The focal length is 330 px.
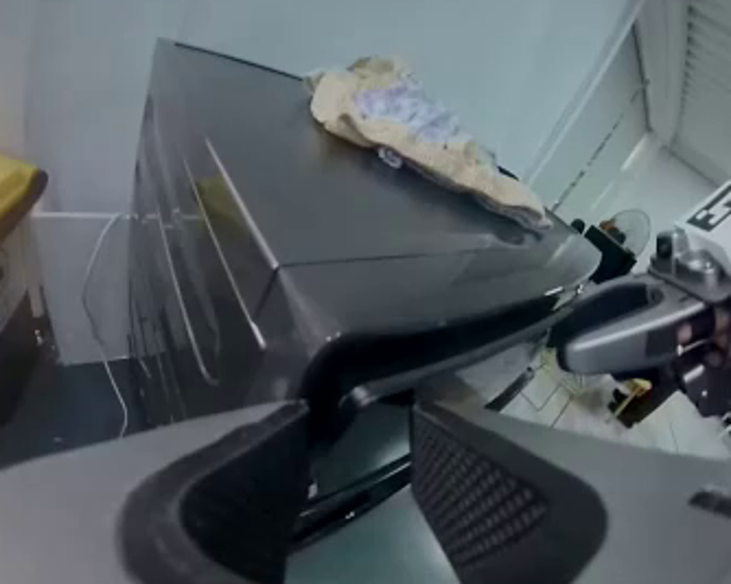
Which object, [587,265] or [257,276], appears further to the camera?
[587,265]

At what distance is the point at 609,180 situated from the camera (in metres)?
4.011

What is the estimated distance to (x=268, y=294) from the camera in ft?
0.408

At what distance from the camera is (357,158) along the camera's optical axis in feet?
0.802

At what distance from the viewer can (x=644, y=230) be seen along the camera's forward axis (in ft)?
9.133

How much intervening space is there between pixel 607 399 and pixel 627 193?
143.26 inches

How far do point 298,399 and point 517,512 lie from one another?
0.080 meters

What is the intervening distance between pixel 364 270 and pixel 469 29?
113.6cm

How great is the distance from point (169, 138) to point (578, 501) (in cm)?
29.9

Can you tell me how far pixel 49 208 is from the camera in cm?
49.5

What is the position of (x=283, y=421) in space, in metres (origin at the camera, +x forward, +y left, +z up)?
(0.102, 0.026, -0.042)

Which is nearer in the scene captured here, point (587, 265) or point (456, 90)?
point (587, 265)

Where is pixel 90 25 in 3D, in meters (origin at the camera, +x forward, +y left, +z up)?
(0.373, 0.513, 0.477)

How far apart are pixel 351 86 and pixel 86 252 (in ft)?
1.983

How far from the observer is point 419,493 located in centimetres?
10.9

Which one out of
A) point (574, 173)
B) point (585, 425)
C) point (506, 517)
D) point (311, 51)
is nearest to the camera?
point (506, 517)

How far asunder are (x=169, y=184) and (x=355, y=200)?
144 mm

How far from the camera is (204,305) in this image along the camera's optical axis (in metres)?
0.159

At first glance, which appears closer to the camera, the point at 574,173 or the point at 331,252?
the point at 331,252

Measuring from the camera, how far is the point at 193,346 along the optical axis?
7.18 inches

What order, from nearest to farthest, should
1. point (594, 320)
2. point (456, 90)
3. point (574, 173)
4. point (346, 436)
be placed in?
point (346, 436), point (594, 320), point (456, 90), point (574, 173)

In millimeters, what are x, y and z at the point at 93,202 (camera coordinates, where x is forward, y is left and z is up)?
(624, 649, 195)

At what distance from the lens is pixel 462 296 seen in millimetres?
154
